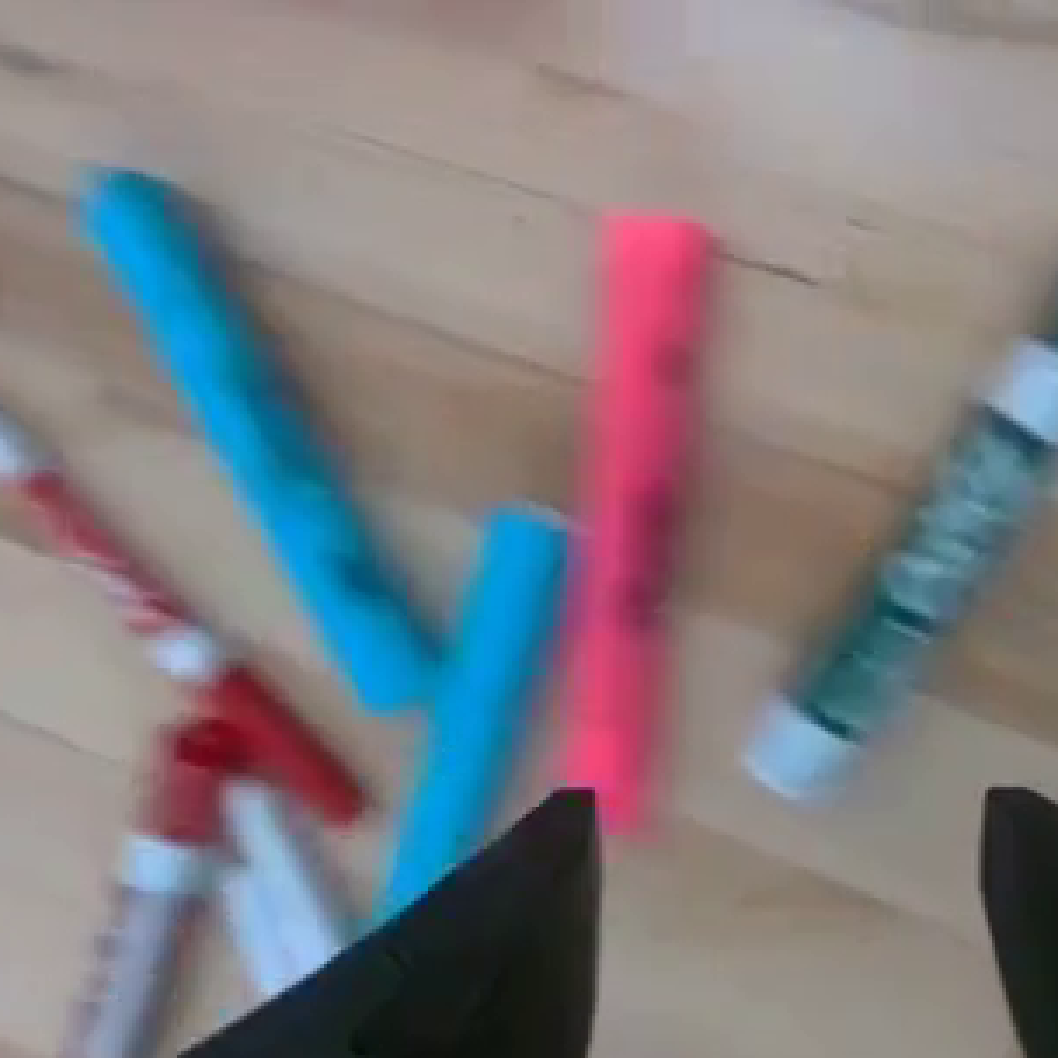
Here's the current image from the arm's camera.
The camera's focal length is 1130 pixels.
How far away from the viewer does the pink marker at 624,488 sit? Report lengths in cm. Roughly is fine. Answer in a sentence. The camera depth at the pink marker at 624,488 is 22 cm.
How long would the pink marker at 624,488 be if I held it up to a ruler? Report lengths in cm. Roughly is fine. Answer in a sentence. At its longest, the pink marker at 624,488 measures roughly 12 cm.
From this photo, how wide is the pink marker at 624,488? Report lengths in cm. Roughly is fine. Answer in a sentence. The pink marker at 624,488 is roughly 2 cm across.
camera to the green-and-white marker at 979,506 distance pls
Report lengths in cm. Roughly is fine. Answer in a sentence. The z-distance from the camera to the green-and-white marker at 979,506 is 20 cm.
